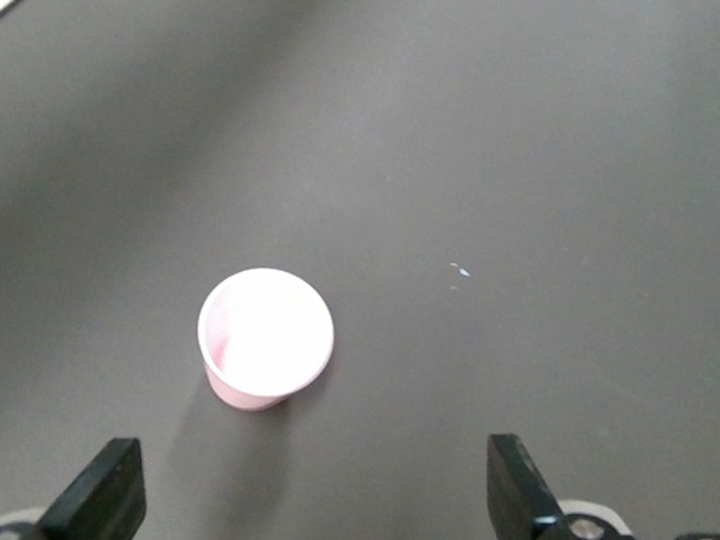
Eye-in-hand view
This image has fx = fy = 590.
[request] camera to the spot at column 372, row 376 distance pls
Answer in millimetres. Format: JSON
[reply] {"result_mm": 432}
[request] Please determine how far apart the spot at column 541, row 190 and the spot at column 328, row 339 are. Answer in millimetres. Format: JSON
[reply] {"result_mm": 309}
[request] Tell me if the spot at column 305, row 286 is farther away than the spot at column 258, row 133. Format: JSON
[reply] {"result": false}
